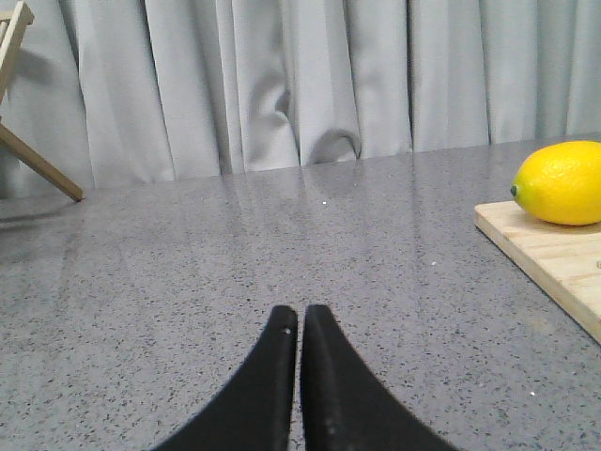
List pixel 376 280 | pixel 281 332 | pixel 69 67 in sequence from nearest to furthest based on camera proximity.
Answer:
1. pixel 281 332
2. pixel 376 280
3. pixel 69 67

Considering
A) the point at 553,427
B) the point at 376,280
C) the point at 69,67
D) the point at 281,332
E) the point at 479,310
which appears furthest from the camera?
the point at 69,67

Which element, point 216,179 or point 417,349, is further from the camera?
point 216,179

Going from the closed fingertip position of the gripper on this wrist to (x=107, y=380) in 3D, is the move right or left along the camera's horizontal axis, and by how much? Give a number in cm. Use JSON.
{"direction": "left", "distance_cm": 11.5}

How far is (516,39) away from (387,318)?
571mm

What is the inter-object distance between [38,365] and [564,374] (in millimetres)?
309

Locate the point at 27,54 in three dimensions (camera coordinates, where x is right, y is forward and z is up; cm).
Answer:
(-38.5, 65.9, 21.5)

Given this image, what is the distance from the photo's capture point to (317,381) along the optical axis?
0.273 ft

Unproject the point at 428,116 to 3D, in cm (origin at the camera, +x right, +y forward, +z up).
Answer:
(20.0, 72.8, 14.0)

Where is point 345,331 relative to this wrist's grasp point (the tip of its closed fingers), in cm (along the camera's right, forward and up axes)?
(2.8, 17.9, -4.6)

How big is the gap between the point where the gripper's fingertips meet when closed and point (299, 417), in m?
0.14

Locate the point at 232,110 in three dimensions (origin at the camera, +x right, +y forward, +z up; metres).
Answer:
(-0.105, 0.706, 0.147)

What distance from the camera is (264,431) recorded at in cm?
6.5

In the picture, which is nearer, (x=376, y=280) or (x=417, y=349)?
(x=417, y=349)

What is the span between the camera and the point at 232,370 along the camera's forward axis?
272 mm

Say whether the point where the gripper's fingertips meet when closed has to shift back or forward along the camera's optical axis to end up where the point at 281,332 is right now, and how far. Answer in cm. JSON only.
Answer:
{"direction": "back", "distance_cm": 2.0}

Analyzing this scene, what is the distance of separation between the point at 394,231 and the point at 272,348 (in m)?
0.36

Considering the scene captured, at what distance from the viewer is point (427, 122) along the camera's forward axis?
0.73 metres

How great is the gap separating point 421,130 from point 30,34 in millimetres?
587

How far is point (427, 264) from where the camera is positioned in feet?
1.21

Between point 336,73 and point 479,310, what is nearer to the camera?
point 479,310

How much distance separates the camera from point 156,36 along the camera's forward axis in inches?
25.95

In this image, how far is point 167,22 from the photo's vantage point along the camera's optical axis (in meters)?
0.65

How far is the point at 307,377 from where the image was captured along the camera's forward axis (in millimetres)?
98

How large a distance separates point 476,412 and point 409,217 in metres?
0.26

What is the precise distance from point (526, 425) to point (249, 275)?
230mm

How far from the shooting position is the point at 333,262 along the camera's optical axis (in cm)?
39.1
